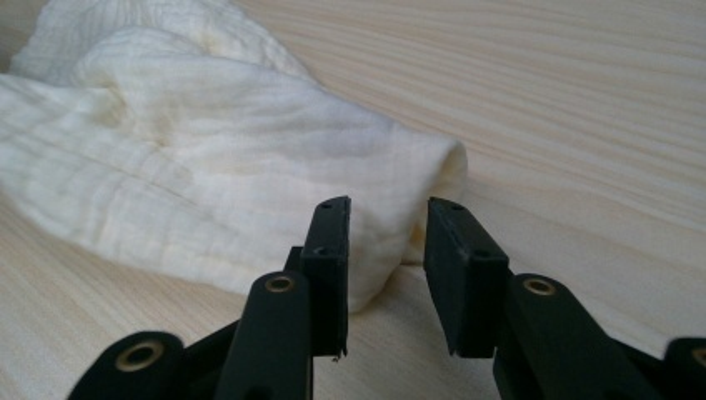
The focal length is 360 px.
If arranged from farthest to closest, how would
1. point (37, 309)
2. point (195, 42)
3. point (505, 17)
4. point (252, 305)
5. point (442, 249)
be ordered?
point (505, 17) > point (195, 42) > point (37, 309) > point (442, 249) > point (252, 305)

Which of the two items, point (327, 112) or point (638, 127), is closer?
point (327, 112)

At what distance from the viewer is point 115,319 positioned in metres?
0.133

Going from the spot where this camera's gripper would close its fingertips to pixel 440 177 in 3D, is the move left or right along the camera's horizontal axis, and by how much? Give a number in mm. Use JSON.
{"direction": "right", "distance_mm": 18}

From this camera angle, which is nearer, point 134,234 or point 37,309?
point 134,234

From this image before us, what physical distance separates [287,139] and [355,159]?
2.7cm

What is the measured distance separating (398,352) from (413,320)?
0.011 metres

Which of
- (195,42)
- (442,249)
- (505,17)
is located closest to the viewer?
(442,249)

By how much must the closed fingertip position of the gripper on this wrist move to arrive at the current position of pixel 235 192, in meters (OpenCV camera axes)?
(-0.049, -0.011, 0.011)

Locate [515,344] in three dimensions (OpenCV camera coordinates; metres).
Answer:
(0.030, 0.026, 0.066)

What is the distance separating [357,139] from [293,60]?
0.084 meters

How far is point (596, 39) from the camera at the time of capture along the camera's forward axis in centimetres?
17.6

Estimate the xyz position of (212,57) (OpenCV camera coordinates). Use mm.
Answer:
(-53, -55, 137)

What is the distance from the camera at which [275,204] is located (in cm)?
11.6

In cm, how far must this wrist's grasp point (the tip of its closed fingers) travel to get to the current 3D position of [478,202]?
4.9

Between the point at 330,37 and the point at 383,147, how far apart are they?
0.117 m

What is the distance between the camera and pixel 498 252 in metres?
0.072

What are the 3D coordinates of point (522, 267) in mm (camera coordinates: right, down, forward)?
(60, 23, 126)

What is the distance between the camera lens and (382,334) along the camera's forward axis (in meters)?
0.121

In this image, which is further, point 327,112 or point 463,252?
point 327,112

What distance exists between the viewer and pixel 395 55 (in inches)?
7.28

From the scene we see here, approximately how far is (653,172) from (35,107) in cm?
24.3

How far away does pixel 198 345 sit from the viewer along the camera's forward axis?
0.062 meters

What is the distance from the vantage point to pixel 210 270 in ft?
0.362

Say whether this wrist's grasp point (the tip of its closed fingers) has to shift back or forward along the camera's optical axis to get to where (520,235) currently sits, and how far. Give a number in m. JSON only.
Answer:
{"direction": "forward", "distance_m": 0.020}

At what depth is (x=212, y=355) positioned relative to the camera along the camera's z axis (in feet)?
0.204

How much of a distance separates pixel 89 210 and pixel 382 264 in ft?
0.322
